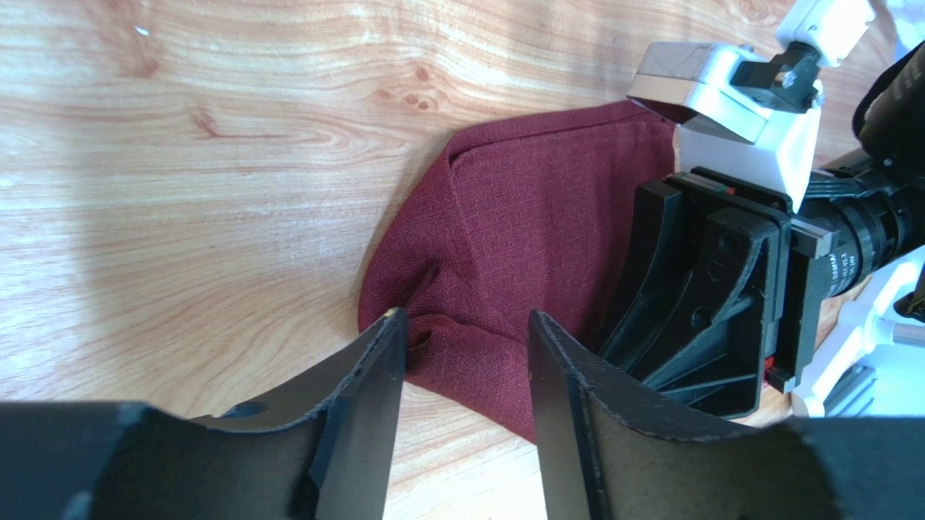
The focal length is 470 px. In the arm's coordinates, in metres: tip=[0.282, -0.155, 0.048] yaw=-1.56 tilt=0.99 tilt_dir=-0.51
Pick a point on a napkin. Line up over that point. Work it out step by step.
Napkin: pixel (532, 217)
Spot straight below the gripper: (411, 309)
Offset right in the picture ~ 0.066 m
Offset up in the picture ~ 0.036 m
Picture right, in the arm's axes = (cos(yaw), sin(yaw)) = (cos(-1.56), sin(-1.56)) = (0.011, -1.000)
Picture up, in the arm's axes = (-sin(yaw), cos(yaw)) = (1.000, 0.011)
Move = offset right * picture right + offset up * picture up = 0.066 * (0.011, -1.000) + 0.036 * (1.000, 0.011) = (0.037, -0.066) m
Goal = tip + move = (0.282, -0.155) + (0.037, -0.066) = (0.319, -0.221) m
Length of the move = sqrt(0.037**2 + (-0.066)**2) = 0.076 m
Lined up to begin with (within 0.02 m)? 0.076 >= 0.02, so no
